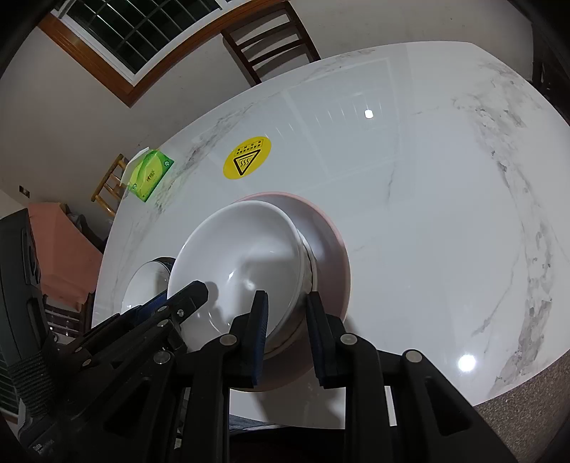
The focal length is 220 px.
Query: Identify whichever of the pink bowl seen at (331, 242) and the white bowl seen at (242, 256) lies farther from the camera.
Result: the white bowl
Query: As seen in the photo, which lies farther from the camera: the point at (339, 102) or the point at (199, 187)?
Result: the point at (199, 187)
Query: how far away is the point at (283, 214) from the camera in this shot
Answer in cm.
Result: 13.6 centimetres
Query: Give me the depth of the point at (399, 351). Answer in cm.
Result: 15.3 centimetres
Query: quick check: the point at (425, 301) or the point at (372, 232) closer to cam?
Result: the point at (425, 301)
